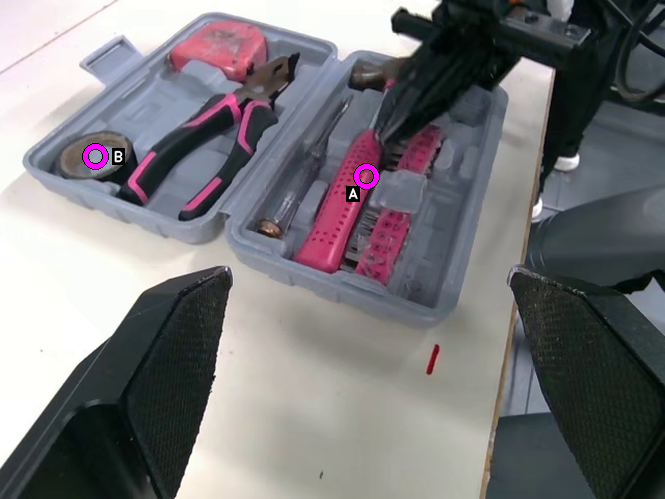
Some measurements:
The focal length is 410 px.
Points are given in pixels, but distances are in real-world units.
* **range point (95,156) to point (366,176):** 16.2 cm
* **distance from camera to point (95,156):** 24.1 cm
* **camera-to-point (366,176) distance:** 23.7 cm
